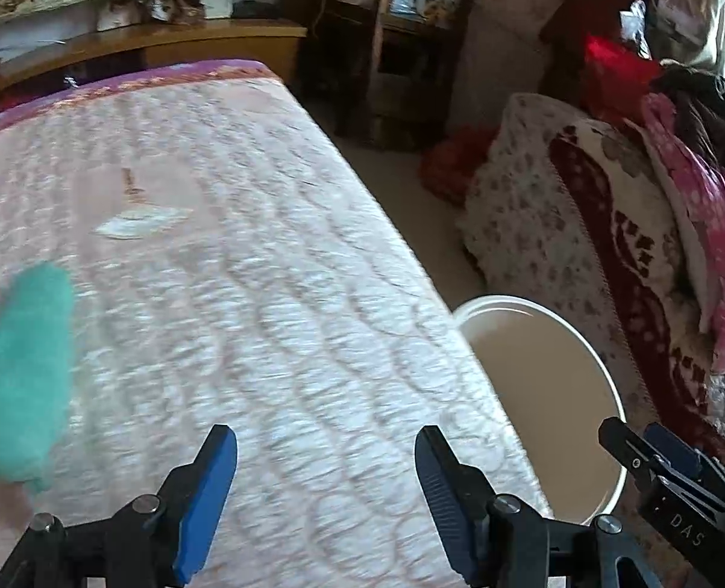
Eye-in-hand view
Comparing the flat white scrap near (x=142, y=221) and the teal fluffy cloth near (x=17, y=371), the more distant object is the flat white scrap.
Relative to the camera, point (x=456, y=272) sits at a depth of 97 centimeters.
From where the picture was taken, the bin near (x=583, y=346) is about 39 centimeters away.
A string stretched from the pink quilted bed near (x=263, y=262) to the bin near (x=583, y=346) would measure 38 centimeters.
